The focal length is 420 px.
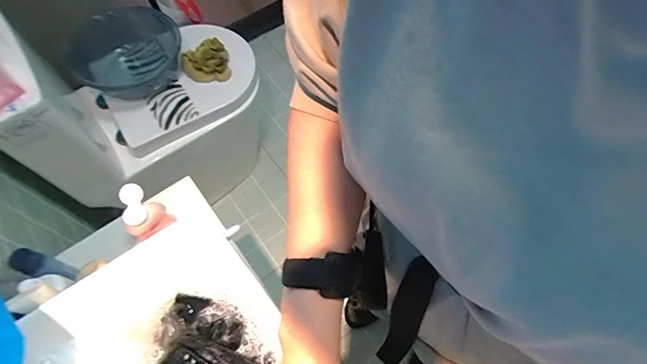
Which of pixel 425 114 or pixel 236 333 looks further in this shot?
pixel 236 333

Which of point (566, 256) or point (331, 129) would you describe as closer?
point (566, 256)

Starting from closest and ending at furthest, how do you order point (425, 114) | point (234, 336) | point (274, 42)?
point (425, 114) → point (234, 336) → point (274, 42)

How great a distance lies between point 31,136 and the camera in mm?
841

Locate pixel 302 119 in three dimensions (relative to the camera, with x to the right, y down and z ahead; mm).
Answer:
(-16, -50, 336)

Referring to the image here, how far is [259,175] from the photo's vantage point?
1.516 m

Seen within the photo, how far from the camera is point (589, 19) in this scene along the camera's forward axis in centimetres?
14.1

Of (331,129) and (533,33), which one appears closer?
(533,33)

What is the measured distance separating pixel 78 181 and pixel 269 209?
0.575 meters

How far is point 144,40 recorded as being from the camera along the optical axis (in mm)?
1229

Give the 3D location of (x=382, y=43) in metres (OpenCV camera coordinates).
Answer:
(0.031, -0.072, 0.215)

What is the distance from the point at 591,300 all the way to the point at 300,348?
208 mm

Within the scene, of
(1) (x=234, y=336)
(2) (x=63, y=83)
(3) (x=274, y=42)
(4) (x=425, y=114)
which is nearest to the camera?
(4) (x=425, y=114)

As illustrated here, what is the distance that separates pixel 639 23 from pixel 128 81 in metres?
1.258

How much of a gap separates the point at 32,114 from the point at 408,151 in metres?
0.835

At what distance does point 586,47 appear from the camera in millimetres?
145

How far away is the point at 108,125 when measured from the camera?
3.719ft

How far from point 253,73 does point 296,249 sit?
963 millimetres

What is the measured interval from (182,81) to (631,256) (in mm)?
1156

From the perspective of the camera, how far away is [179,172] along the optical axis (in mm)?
1387

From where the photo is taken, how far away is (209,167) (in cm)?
144.2

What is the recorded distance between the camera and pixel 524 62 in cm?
16.7

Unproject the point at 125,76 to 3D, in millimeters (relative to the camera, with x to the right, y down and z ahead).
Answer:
(-543, -291, 1189)
